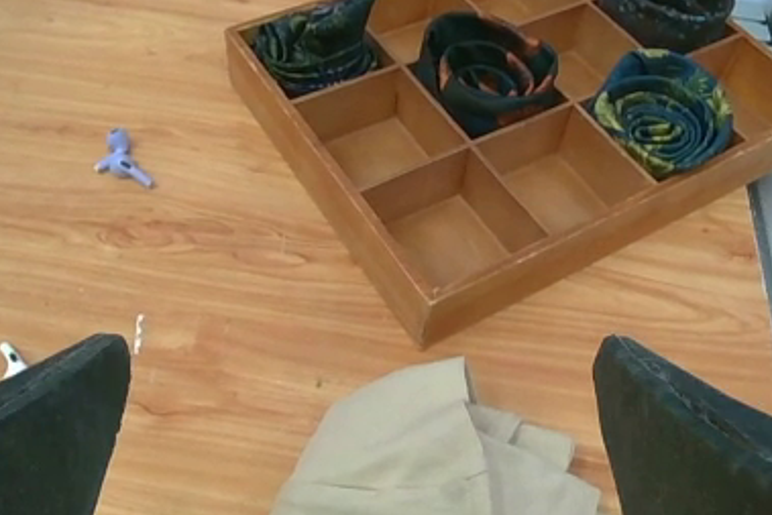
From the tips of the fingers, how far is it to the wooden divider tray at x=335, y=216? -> 35.2 centimeters
